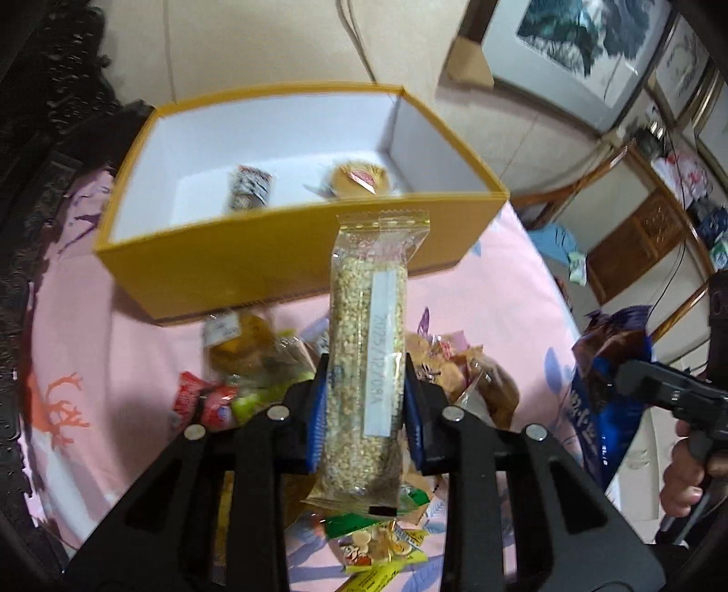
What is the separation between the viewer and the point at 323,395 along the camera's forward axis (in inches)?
3.77

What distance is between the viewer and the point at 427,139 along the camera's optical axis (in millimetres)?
299

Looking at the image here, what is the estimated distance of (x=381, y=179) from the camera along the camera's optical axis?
32.4 centimetres

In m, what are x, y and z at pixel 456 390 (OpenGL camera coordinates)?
(0.079, -0.087, -0.220)

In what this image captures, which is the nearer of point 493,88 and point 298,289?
point 298,289

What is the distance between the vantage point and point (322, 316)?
0.248 metres

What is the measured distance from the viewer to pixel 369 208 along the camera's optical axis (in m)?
0.175

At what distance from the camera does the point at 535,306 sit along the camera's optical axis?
316mm

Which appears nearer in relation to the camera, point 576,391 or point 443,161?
point 576,391

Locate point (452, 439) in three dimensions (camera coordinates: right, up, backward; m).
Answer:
(0.026, -0.045, -0.072)

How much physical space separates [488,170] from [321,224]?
0.168m

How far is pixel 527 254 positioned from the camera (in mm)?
358

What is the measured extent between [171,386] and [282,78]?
45.7cm

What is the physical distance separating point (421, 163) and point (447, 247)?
0.138 m

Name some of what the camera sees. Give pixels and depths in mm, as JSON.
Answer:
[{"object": "open yellow box", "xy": [255, 273], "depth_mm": 197}, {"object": "round pastry", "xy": [360, 180], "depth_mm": 310}, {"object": "small wrapped snack", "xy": [250, 186], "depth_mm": 282}, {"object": "long grain bar", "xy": [364, 328], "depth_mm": 106}]

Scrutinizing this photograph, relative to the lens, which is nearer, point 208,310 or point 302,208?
point 302,208

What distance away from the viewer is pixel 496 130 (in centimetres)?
55.1

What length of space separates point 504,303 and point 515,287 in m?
0.036
